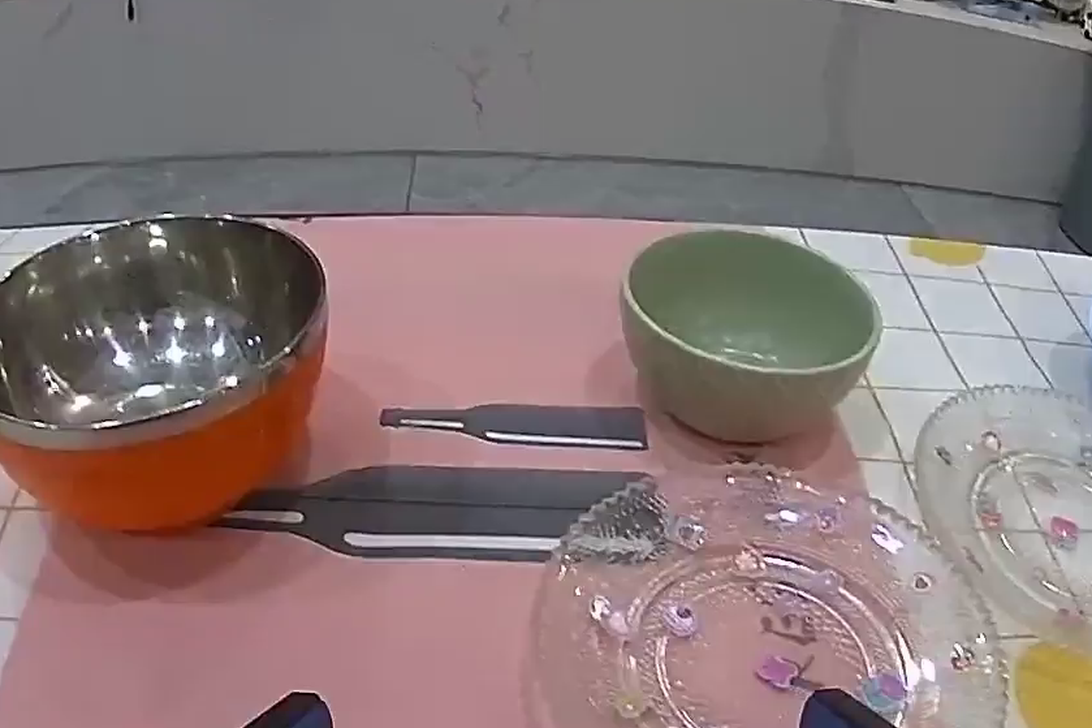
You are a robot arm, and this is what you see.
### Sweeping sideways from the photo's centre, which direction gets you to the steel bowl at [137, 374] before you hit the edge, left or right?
left

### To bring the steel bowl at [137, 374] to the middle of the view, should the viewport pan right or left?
left

